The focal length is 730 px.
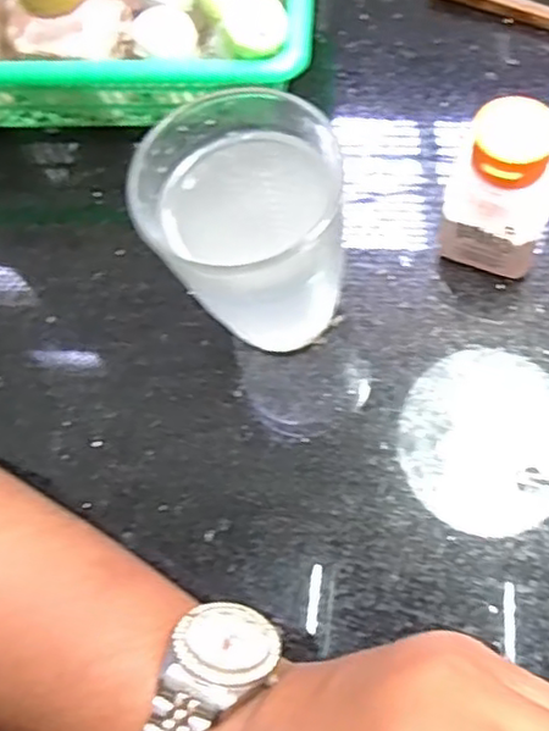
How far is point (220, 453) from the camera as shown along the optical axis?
29.3cm

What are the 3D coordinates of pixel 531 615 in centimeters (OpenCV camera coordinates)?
(9.2, 8.9, 25.2)

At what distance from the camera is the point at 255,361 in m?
0.302

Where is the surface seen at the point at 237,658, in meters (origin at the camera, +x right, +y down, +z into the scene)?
(-0.009, 0.081, 0.209)

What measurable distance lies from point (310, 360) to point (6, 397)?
0.125m

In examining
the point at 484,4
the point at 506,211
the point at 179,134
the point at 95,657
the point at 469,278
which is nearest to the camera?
the point at 95,657

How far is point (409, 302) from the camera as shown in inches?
11.87

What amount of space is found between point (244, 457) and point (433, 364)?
0.084m

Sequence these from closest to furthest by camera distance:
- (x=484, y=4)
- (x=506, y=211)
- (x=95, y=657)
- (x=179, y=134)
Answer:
(x=95, y=657), (x=179, y=134), (x=506, y=211), (x=484, y=4)

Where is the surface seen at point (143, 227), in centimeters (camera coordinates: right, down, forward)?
(-3.8, -4.2, 22.4)

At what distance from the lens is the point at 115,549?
9.48 inches

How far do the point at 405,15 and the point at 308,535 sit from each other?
260 millimetres

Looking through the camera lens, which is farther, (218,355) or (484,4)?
(484,4)

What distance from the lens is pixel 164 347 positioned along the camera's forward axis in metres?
0.313

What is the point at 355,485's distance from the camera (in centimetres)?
27.9

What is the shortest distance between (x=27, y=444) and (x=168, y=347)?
0.066 meters

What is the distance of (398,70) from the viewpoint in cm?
34.4

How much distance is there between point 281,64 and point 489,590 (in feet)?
0.712

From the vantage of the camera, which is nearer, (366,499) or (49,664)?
(49,664)

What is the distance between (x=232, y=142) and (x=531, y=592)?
19.2 centimetres

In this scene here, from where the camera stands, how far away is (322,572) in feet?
0.886

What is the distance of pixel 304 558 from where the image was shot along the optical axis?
27.3 cm

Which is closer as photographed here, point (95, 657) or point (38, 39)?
point (95, 657)
